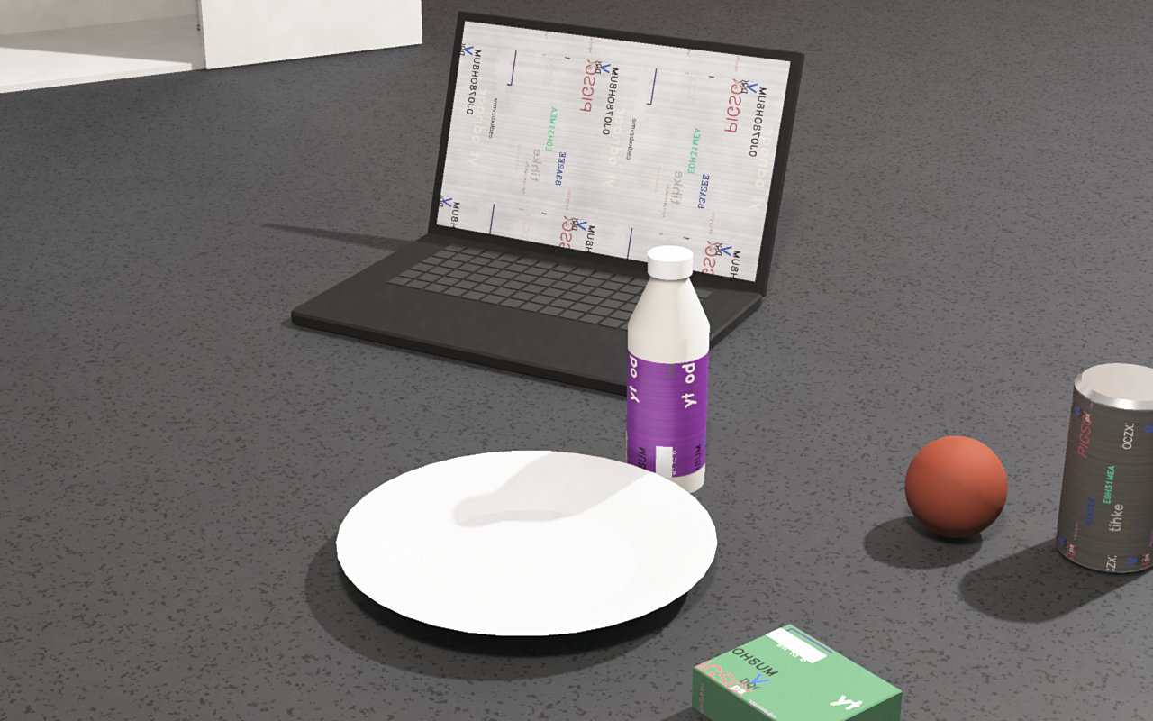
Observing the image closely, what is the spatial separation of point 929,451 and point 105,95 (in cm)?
135.5

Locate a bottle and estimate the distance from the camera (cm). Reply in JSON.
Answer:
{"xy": [668, 373], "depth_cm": 123.7}

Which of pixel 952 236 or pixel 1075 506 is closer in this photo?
pixel 1075 506

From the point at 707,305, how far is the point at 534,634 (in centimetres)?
56.1

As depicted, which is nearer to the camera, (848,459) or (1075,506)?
(1075,506)

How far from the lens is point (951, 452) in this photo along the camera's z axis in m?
1.193

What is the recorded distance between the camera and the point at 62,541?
1.216 m

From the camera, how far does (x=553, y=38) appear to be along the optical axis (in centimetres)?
167.2

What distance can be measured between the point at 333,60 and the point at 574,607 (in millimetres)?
1399

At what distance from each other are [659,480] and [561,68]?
1.808ft

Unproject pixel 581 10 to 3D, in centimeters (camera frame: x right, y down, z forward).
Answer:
(0.7, -50.4, 265.2)

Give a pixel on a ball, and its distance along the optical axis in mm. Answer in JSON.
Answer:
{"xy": [956, 487], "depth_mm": 1183}

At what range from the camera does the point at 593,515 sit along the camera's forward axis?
1238 mm

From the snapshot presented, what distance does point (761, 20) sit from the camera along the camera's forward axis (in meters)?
2.596

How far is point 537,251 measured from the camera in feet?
5.542

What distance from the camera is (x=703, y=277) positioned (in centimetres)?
161.8

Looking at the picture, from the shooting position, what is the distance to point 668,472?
1.266m

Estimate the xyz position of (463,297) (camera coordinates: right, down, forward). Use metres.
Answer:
(-0.097, -0.054, 1.584)

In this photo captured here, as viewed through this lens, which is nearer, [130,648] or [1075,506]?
[130,648]
